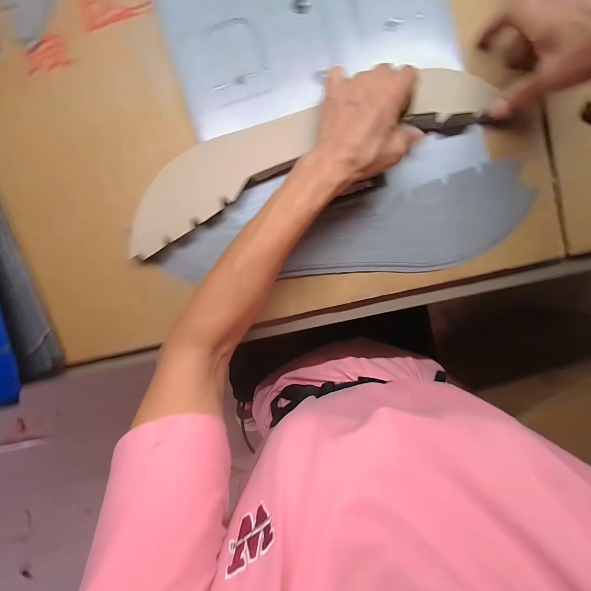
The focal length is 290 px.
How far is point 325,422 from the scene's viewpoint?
0.775 feet

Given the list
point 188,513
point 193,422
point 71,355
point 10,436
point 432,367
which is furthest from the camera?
point 10,436

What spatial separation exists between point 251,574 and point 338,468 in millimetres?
74

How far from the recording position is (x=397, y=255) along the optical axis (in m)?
0.308

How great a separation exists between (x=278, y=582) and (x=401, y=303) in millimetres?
256

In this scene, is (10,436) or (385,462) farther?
(10,436)

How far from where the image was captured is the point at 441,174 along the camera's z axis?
29.8 cm

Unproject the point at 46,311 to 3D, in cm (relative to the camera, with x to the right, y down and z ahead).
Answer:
(-28.9, 1.9, 33.1)

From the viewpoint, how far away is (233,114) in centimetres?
29.9

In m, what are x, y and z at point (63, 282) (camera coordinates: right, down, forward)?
(-0.264, -0.014, 0.326)

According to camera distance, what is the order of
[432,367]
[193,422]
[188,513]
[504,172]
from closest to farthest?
[188,513] → [193,422] → [504,172] → [432,367]

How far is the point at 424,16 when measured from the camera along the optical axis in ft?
0.927

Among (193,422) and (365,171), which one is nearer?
(193,422)

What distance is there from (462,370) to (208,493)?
107.3 cm

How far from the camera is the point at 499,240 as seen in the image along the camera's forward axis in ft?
0.993

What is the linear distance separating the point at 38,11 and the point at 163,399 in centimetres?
42.5

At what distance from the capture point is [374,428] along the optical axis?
9.02 inches

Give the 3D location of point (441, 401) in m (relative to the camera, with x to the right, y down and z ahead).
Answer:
(0.140, 0.102, 0.275)

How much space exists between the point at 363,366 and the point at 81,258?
38.3cm

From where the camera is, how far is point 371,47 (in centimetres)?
29.1

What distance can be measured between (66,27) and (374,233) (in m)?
0.397

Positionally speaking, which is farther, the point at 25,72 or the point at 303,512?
the point at 25,72

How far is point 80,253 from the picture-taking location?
32.0cm
